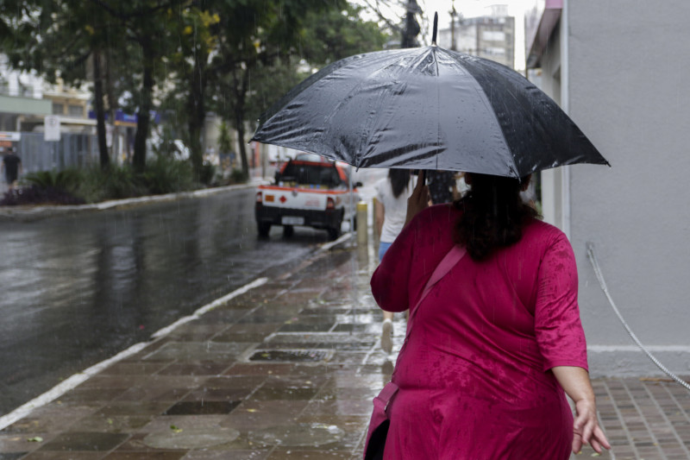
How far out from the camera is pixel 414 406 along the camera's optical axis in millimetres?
2467

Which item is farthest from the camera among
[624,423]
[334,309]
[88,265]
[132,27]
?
[132,27]

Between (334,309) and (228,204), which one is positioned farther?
(228,204)

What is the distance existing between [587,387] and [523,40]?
12.3 meters

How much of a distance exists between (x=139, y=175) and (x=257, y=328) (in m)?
23.0

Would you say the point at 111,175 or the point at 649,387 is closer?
the point at 649,387

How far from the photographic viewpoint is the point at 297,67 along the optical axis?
45438mm

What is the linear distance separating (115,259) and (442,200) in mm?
8492

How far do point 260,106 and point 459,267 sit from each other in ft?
140

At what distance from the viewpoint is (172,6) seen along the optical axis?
15484mm

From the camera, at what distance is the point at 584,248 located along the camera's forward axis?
22.1ft

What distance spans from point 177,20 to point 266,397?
13.5 m

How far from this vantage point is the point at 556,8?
23.7 feet

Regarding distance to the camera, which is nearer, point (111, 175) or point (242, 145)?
point (111, 175)

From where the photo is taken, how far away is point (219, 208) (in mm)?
27797

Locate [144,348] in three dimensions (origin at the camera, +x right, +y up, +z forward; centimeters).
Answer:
(-188, -111, 820)

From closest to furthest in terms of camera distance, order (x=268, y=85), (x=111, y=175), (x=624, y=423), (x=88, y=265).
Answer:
(x=624, y=423), (x=88, y=265), (x=111, y=175), (x=268, y=85)

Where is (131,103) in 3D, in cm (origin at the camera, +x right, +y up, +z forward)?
(-743, 441, 3047)

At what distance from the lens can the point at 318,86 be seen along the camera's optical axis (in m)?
3.05

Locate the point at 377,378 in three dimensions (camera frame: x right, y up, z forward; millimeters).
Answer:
(251, -1153, 6805)

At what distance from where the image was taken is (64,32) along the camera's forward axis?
28156 mm

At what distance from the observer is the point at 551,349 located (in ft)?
7.69

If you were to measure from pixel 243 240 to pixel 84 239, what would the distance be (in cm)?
329
